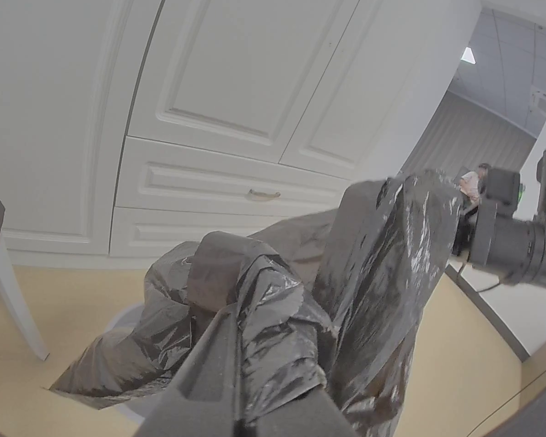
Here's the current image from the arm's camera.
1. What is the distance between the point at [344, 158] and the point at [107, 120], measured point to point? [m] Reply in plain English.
The actual distance between the point at [344, 158] and the point at [107, 120] is close to 0.705 meters.
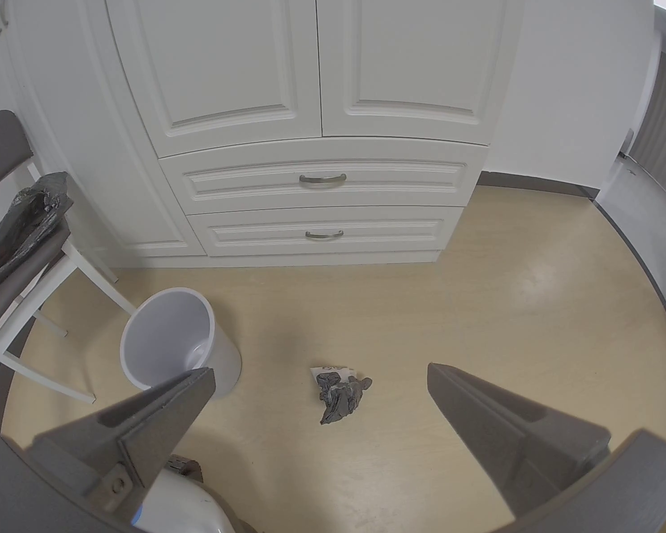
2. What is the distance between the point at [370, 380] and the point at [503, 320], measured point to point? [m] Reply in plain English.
The actual distance between the point at [370, 380] and the point at [503, 320] is close to 0.513 meters.
